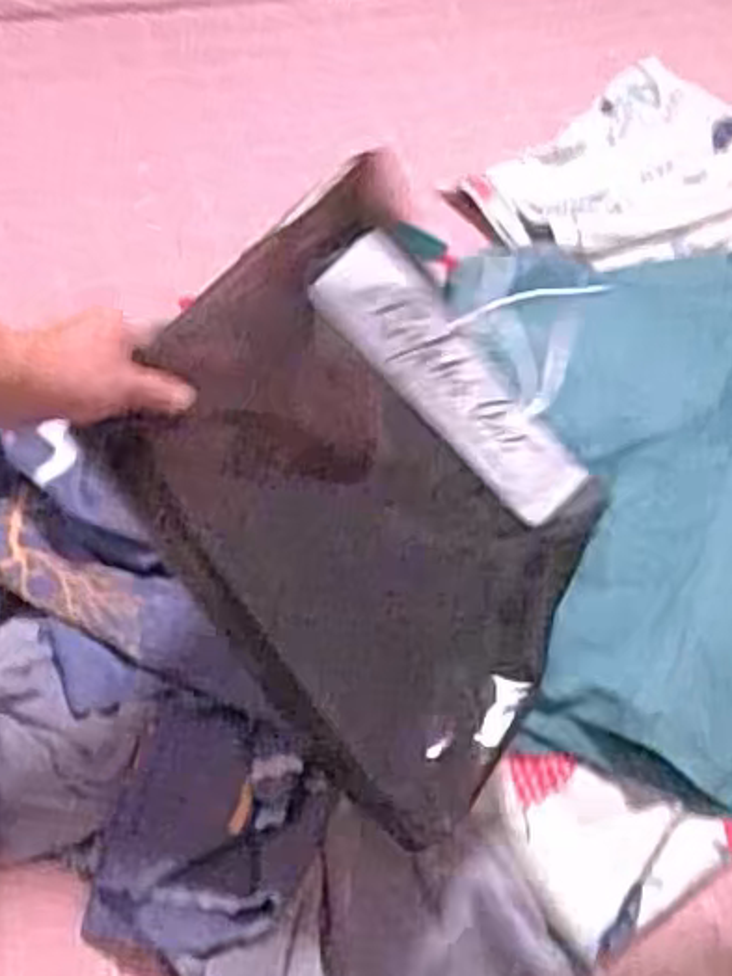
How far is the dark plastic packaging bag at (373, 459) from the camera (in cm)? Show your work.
Endpoints: (170, 320), (499, 761)
Actual span ≈ 35.6 cm
Apparent span = √((499 − 170)² + (761 − 320)²) = 550 px
Focal length ≈ 1140 px
Depth = focal length × actual span ÷ apparent span = 1140 × 35.6 ÷ 550 = 73.8 cm
